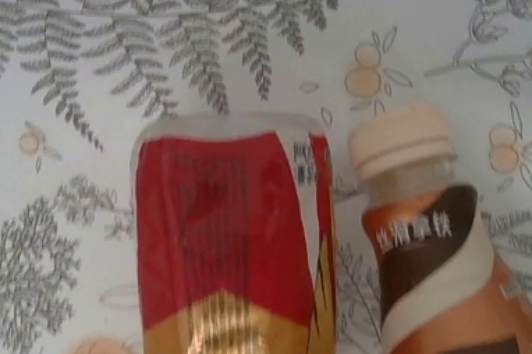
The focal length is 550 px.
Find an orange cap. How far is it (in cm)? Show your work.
Position in the image: (405, 134)
Edges: (348, 151), (448, 126)
Size in pixels = √((448 − 348)² + (151 − 126)²) = 103 px
True size ≈ 3.2 cm
Distance = focal length × true size / size in pixels = 550 × 3.2 / 103 = 17.1 cm
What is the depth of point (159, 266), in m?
0.15
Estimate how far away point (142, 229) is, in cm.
15.4
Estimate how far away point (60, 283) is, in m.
0.20
